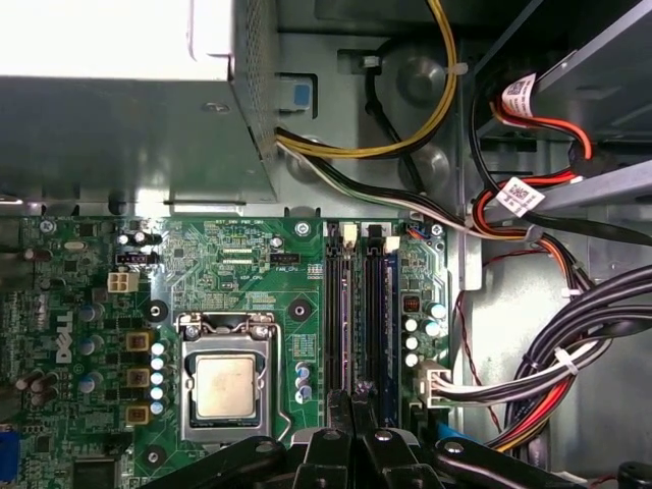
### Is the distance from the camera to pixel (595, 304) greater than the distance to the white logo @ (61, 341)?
No

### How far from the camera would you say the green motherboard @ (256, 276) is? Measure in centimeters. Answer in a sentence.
The camera is 21.5 cm from the green motherboard @ (256, 276).

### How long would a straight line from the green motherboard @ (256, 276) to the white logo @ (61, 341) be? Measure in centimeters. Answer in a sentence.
That's roughly 10.6 cm.

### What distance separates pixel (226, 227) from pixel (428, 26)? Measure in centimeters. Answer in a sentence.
My estimate is 15.8 cm.

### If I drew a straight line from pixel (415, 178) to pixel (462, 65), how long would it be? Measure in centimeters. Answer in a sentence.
The distance is about 6.8 cm.

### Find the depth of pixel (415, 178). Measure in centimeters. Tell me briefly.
Estimated at 23.0 cm.

